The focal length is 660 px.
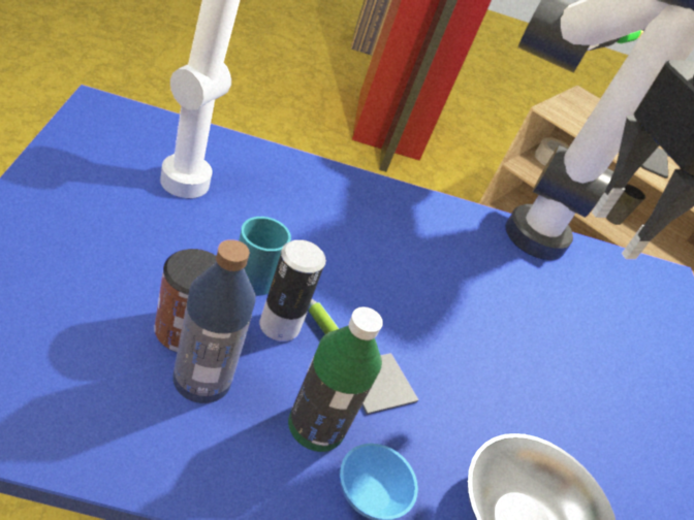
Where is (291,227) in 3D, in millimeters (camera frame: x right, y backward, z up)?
(-85, -1004, 49)

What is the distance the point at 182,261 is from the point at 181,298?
4.6cm

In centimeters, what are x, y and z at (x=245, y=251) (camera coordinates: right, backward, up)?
(-9.8, -63.1, 0.8)

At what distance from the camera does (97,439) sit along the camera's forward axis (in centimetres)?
67.1

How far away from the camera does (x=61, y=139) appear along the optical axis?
99.4cm

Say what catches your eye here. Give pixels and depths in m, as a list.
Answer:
- bottle (215, 326): 0.650 m
- bowl (378, 482): 0.729 m
- can (291, 290): 0.770 m

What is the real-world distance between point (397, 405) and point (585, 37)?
1.902ft

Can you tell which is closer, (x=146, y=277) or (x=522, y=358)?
(x=146, y=277)

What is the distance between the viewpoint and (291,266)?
29.50 inches

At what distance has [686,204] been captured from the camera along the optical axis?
0.64 metres

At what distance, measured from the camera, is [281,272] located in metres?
0.77

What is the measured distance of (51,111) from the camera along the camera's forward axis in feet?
8.38

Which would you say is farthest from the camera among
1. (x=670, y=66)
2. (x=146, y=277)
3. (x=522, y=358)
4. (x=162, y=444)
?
(x=522, y=358)

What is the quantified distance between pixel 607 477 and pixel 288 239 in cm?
49.5

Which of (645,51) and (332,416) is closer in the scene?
(332,416)

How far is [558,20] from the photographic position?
0.97 m

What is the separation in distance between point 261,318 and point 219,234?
0.17m

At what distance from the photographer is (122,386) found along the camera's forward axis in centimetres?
72.3
